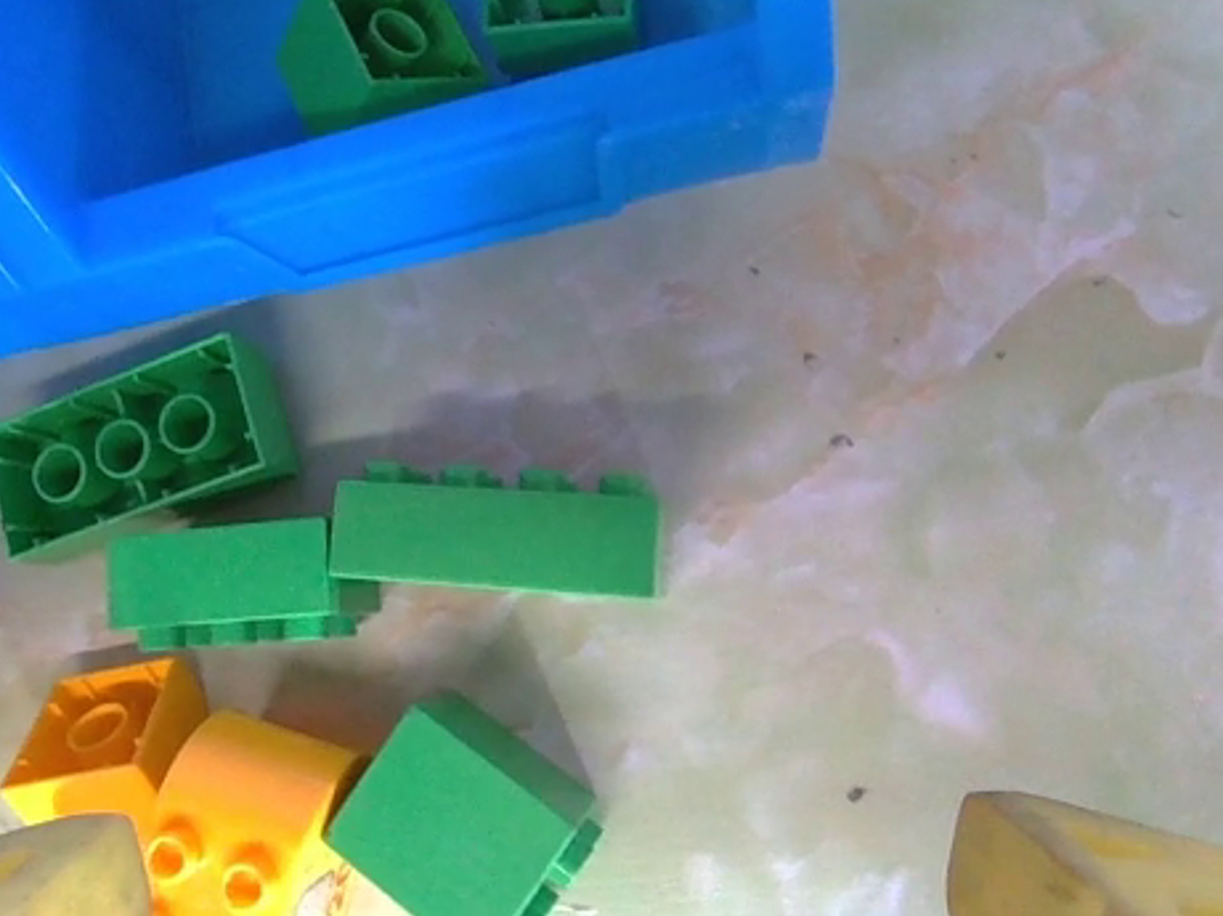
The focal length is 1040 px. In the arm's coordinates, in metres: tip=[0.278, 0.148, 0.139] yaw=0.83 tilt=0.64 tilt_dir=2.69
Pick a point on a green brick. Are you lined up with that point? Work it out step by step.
Green brick: at (462, 827)
Spot straight below the gripper: (673, 726)
Offset right in the picture ≈ -0.037 m
Offset up in the picture ≈ -0.015 m
Picture right, in the arm's axes = (cos(yaw), sin(yaw)) = (cos(0.83), sin(0.83)) = (0.675, 0.738)
Picture up, in the arm's axes = (-sin(yaw), cos(yaw)) = (-0.738, 0.675)
Move = offset right × picture right + offset up × picture up = -0.037 × (0.675, 0.738) + (-0.015) × (-0.738, 0.675) = (-0.014, -0.037) m
Goal = tip + move = (0.278, 0.148) + (-0.014, -0.037) = (0.264, 0.111) m
Length of the move = √((-0.014)² + (-0.037)²) = 0.040 m
Lined up (within 0.02 m)? 0.040 ≥ 0.02, so no
